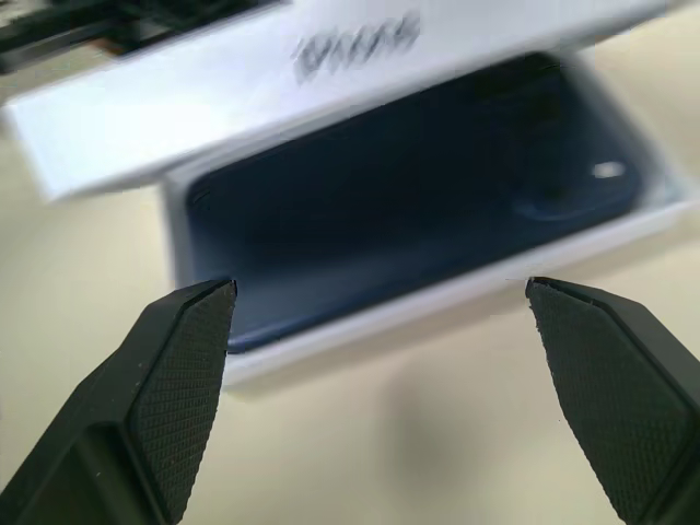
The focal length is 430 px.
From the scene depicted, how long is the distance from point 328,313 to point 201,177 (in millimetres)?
81

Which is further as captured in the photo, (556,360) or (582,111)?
(582,111)

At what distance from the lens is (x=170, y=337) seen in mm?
68

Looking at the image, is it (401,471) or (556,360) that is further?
(401,471)

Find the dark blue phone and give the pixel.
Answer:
(415, 185)

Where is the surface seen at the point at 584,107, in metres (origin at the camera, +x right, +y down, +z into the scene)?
(0.087, -0.056, 0.154)

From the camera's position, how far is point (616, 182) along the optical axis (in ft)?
0.467

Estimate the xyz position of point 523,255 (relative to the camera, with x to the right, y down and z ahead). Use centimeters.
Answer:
(5.9, -0.2, 14.1)

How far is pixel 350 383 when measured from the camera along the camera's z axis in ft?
0.471

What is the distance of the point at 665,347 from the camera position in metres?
0.066

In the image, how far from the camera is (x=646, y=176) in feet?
0.480

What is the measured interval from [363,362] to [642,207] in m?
0.107

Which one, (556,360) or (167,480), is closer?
(167,480)

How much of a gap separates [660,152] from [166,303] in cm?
16.8

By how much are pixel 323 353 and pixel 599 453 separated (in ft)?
0.299

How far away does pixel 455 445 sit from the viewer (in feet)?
0.413

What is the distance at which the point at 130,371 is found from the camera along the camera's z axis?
0.062 m

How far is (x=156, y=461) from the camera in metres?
0.061
